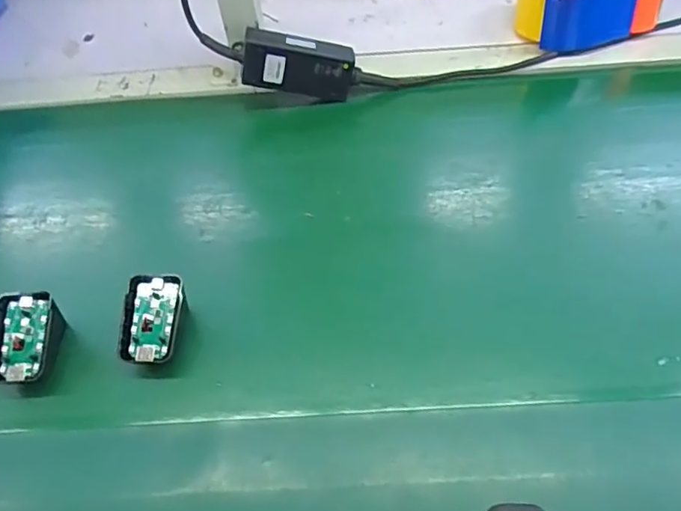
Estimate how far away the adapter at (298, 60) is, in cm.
58.4
